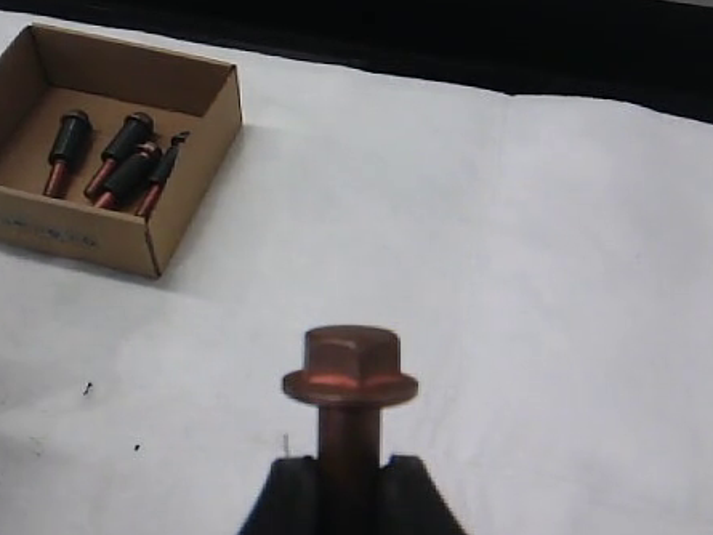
The estimated distance from the spot at pixel 551,378 to the copper bolt seen at 350,417 is 0.36 meters.
The scene depth at the copper bolt seen at 350,417 is 0.10 meters.
The scene depth at the spot at pixel 600,519 is 0.39 meters.
Looking through the camera, the spot at pixel 681,201 is about 0.53 meters away.
In the real scene, the spot at pixel 60,340 and the spot at pixel 330,521 are separated by 0.39 meters, point to point.
Relative to the camera, the spot at pixel 551,378 sits at a depth of 0.44 meters.
